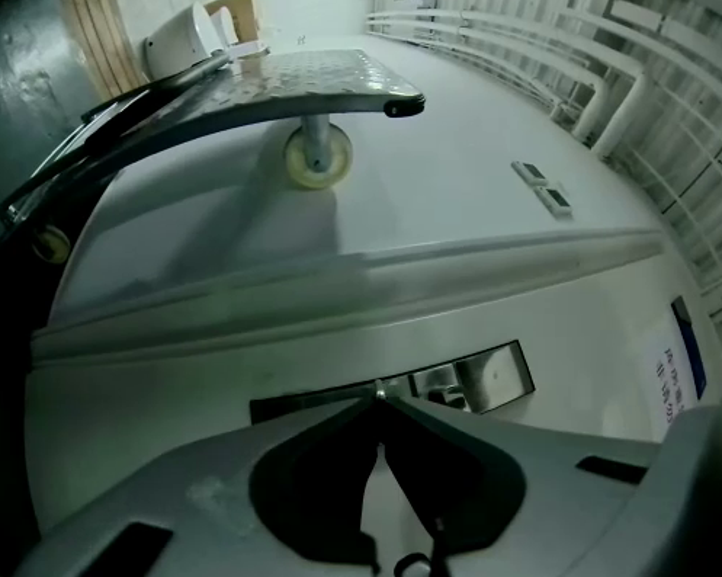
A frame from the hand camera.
lock plate (x, y): (480, 377)
